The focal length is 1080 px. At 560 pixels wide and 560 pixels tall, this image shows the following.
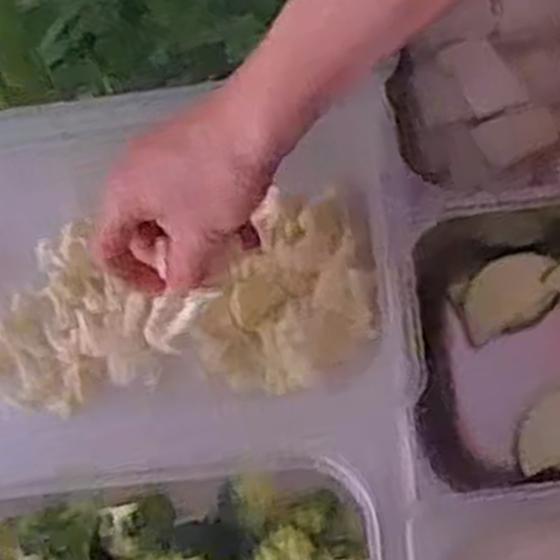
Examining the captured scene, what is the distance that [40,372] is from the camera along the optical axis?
651mm

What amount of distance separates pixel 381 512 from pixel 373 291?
13.4 cm

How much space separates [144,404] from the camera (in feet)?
2.056

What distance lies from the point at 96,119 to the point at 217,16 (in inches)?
4.35

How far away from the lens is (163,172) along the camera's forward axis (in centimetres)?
50.2

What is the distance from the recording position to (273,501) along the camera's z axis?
60.4 centimetres

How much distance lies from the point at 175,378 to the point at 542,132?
258 mm

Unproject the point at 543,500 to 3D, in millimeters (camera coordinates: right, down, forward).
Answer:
(132, 110, 530)

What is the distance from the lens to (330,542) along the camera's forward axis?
58.6 cm

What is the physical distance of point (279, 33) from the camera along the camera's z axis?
458 mm

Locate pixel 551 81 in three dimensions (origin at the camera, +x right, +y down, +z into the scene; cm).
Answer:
(16.2, -11.8, 63.1)

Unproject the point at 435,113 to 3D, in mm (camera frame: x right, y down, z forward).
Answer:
(92, -98, 628)

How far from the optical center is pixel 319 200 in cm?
63.4

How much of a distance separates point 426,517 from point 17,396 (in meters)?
0.263

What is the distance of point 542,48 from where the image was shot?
25.16 inches

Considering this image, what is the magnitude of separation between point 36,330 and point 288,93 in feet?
0.894

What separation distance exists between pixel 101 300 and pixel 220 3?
0.643 feet

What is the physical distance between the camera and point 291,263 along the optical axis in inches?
24.81
